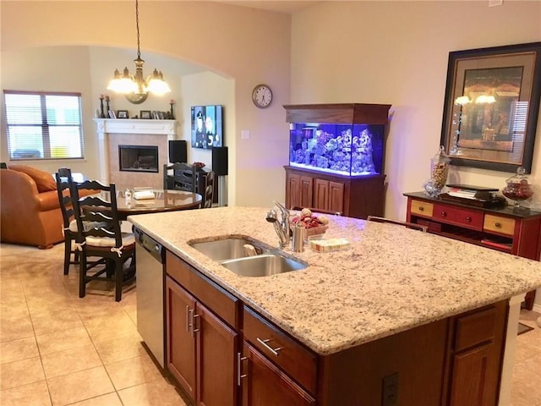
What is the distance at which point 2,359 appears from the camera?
2916mm

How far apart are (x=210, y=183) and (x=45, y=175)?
210 centimetres

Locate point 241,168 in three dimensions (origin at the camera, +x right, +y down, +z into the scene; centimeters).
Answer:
(-42, -49, 634)

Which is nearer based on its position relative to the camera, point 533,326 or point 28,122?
point 533,326

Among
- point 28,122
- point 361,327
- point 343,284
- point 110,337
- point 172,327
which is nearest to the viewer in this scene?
point 361,327

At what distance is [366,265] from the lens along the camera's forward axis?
2.00 m

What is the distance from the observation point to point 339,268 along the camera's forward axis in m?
1.96

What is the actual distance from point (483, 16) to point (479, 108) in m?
0.81

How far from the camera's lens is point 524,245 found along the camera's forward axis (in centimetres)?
343

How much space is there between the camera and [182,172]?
5.95 metres

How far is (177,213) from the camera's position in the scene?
10.1 ft

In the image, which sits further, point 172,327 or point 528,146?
point 528,146

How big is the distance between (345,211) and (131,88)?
251cm

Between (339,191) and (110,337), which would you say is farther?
(339,191)

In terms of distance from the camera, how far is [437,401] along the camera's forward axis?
1702 mm

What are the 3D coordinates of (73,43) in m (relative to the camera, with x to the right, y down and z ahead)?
(-2.23, -1.80, 5.02)

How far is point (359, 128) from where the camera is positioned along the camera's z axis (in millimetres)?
4887

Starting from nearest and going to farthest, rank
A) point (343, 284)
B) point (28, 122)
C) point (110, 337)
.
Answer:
point (343, 284), point (110, 337), point (28, 122)

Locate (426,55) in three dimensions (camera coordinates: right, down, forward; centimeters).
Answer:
(158, -150, 451)

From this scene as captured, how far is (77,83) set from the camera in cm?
883

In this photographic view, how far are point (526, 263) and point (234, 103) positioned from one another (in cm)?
470

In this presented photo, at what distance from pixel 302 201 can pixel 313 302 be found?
3.97 metres

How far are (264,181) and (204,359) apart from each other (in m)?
4.55
